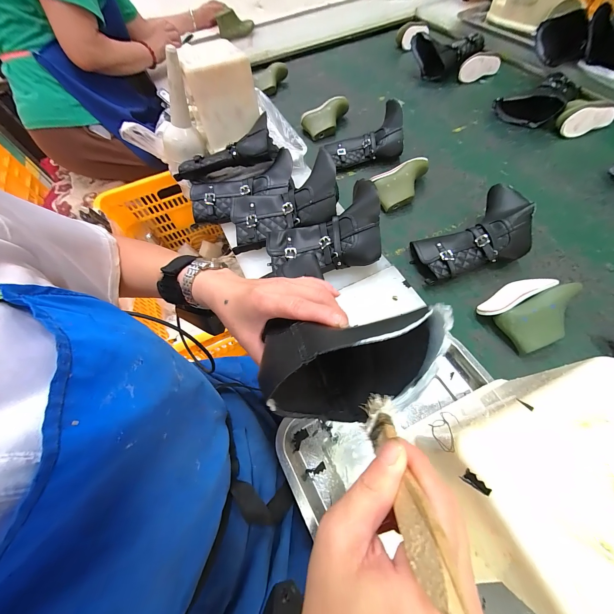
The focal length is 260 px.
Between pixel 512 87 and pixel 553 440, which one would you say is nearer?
pixel 553 440

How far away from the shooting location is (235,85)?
540 mm

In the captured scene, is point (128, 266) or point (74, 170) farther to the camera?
point (74, 170)

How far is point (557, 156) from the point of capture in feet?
2.181

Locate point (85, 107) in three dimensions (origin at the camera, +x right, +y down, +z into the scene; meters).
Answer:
(-0.622, -0.560, 0.723)

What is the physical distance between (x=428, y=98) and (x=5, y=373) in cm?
114.1

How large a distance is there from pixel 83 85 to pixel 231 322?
0.931 meters

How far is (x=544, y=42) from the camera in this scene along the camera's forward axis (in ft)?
2.542

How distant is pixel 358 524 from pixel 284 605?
0.412ft

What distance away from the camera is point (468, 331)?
1.469 ft

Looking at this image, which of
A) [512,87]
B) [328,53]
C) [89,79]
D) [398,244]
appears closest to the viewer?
[398,244]

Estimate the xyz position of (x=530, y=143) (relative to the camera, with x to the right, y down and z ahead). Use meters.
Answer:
(0.602, -0.440, 0.694)

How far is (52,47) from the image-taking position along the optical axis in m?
0.656

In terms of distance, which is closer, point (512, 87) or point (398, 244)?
point (398, 244)

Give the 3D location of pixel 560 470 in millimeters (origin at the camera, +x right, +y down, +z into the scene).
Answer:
(168, 109, 171)

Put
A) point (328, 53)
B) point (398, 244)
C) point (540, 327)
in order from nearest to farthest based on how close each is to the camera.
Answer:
point (540, 327), point (398, 244), point (328, 53)

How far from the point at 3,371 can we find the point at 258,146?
1.748 feet

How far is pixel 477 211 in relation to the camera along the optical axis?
1.922 ft

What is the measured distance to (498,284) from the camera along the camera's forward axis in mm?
487

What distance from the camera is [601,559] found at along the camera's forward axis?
0.150 meters

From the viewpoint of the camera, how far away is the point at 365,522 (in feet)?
0.405

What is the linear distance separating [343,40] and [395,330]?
4.453 feet

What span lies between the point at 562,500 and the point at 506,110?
986 mm
